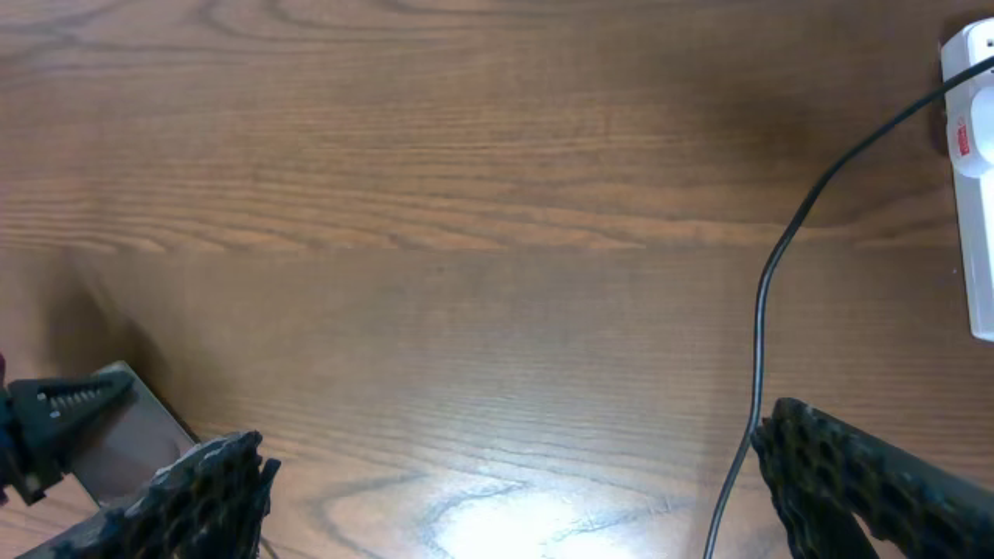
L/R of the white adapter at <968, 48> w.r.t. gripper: right
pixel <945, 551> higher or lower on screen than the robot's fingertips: lower
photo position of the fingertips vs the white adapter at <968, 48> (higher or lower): lower
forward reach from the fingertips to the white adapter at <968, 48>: 28.0 centimeters
